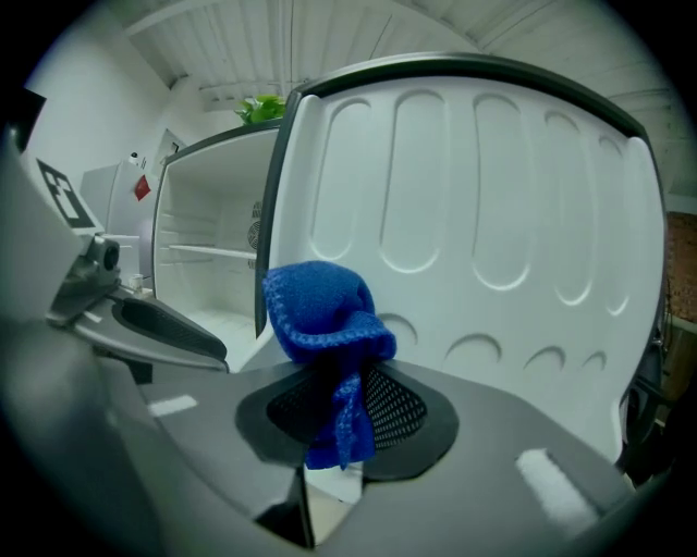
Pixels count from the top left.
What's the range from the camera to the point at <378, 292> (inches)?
4.5

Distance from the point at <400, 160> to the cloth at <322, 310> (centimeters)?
11.4

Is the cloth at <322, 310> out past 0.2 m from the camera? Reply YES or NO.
NO

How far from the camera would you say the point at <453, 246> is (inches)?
3.7

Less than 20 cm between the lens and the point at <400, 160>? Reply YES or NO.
YES

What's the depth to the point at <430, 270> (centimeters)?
10.0

